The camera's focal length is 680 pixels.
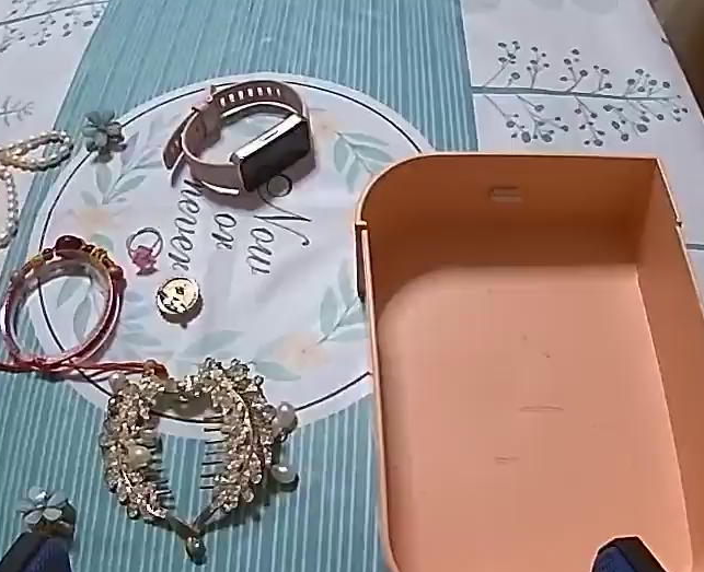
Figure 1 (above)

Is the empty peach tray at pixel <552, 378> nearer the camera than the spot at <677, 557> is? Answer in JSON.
{"answer": false}
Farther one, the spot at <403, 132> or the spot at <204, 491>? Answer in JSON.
{"answer": "spot at <403, 132>"}
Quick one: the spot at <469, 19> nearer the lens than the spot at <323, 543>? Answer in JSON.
{"answer": false}
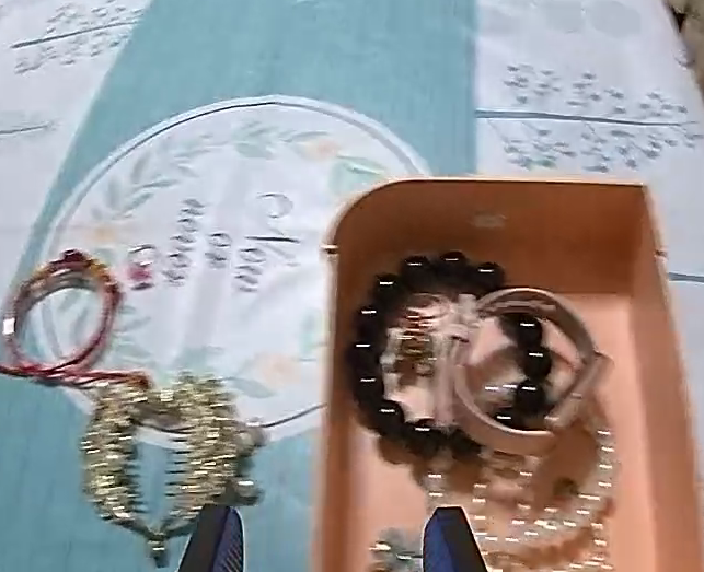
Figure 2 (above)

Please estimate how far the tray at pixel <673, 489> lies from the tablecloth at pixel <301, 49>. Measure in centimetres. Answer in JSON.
{"answer_cm": 31.6}
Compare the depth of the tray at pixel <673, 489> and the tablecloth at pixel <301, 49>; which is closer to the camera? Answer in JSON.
{"answer": "tray"}
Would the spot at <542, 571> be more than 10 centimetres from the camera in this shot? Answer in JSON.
{"answer": true}
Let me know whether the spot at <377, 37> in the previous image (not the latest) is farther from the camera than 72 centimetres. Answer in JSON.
{"answer": false}
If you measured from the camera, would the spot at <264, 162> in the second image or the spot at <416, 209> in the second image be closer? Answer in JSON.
{"answer": "spot at <416, 209> in the second image"}
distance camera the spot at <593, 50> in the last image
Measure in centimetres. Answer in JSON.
{"answer_cm": 37.6}
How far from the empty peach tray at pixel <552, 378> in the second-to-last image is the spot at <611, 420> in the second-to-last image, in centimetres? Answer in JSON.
{"answer_cm": 2.9}
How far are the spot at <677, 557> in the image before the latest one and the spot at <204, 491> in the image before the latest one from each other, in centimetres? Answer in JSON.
{"answer_cm": 18.1}
